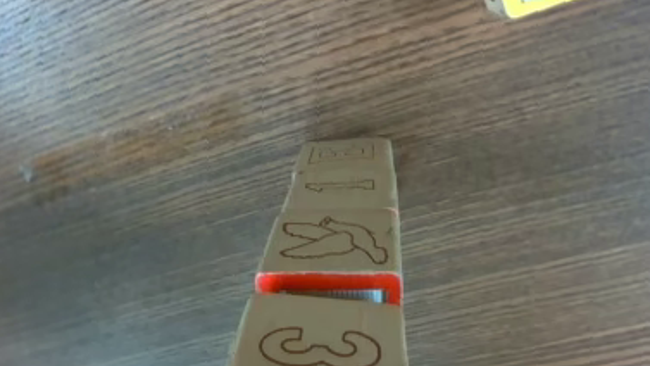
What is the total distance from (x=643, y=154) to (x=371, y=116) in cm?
9.1

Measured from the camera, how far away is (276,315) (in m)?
0.10

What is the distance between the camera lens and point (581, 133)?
18.7cm

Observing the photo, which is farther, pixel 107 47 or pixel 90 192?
pixel 90 192

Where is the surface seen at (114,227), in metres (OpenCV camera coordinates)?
(-0.082, 0.017, 0.215)

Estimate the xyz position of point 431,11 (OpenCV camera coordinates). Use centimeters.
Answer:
(3.3, -5.3, 17.7)

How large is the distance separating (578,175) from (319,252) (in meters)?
0.12

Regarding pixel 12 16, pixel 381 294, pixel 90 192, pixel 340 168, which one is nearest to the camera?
pixel 381 294

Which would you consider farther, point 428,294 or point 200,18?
point 428,294

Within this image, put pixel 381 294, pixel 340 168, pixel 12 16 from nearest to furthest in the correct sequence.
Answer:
pixel 381 294 < pixel 340 168 < pixel 12 16

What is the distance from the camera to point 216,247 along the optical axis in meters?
0.21

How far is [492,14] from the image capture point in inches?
6.94

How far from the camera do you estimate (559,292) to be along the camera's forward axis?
0.686ft

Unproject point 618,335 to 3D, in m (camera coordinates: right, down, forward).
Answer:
(0.113, 0.059, 0.214)

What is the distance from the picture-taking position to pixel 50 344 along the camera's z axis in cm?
23.9

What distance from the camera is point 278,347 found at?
0.305 feet

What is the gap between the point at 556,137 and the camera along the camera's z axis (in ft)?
0.62

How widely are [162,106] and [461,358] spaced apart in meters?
0.15

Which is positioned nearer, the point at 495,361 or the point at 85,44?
the point at 85,44

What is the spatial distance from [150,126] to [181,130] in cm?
1.1

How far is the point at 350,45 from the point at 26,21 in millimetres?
109

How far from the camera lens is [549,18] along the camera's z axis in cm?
17.5

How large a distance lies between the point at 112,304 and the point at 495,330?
0.513 feet
